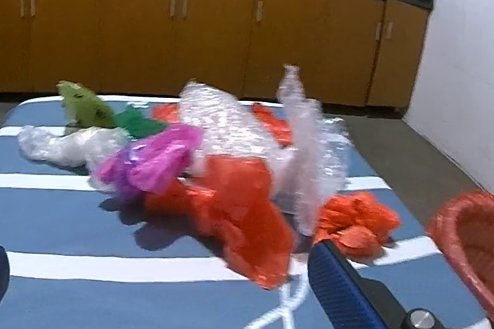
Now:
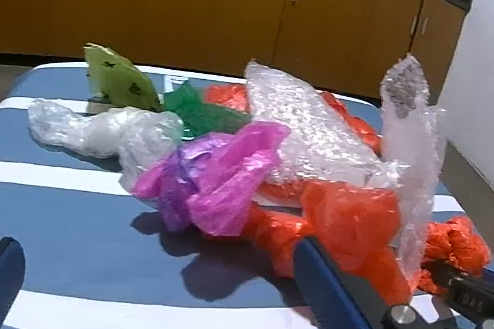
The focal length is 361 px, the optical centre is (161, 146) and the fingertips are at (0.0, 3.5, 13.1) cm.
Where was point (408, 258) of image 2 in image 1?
[308, 219]
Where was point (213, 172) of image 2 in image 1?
[142, 157]
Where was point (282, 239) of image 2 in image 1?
[197, 203]
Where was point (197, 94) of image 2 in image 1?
[140, 111]
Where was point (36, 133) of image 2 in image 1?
[25, 152]
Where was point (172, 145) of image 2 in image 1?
[122, 148]
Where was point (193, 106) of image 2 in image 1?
[138, 121]
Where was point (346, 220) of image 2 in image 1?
[232, 180]
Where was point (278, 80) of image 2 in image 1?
[203, 96]
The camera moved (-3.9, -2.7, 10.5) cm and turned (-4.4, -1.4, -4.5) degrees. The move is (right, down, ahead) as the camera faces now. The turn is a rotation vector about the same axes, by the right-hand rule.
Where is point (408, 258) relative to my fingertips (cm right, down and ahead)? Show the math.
In image 1: (308, 219)
Lens distortion: too large to triangulate
Depth ~ 19.9 cm
Right of the camera ~ 17.2 cm
Down from the camera ~ 7.8 cm
From the fingertips = (right, down, depth) - fingertips = (17.2, 7.8, 19.9) - (0.0, 3.5, 13.1) = (17.2, 4.3, 6.8) cm
Would the fingertips close on that exact spot? no
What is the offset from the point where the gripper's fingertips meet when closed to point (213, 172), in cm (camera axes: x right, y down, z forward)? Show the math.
In image 1: (142, 157)
Lens distortion: small
Without the rotation = (142, 157) rotated by (4.4, 1.4, 4.5) degrees = (151, 128)
Disparity in x = 151 - 213 = -62 px
Pixels from centre = 151 - 161 = -10 px
Depth = (focal length * move right - pixels from centre * move ahead) / disparity = (361 * (-3.9) - (-10) * 10.5) / (-62) = (-1407.9 - (-105)) / (-62) = -1302.9 / (-62) = 21.0 cm
Right of the camera = (x - centre x) * depth / focal length = (213 - 161) * 21.0 / 361 = 3.0 cm
Down from the camera = (y - centre y) * depth / focal length = (172 - 146) * 21.0 / 361 = 1.5 cm
From the fingertips = (right, down, depth) - fingertips = (3.0, 1.5, 21.0) - (0.0, 3.5, 13.1) = (3.0, -2.0, 7.9) cm
Would the fingertips close on that exact spot? no
